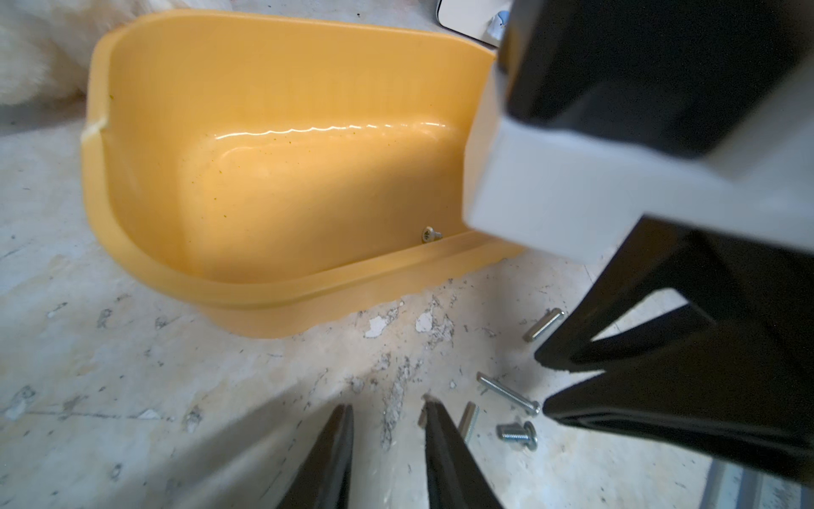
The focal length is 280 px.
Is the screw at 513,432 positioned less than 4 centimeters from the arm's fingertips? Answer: No
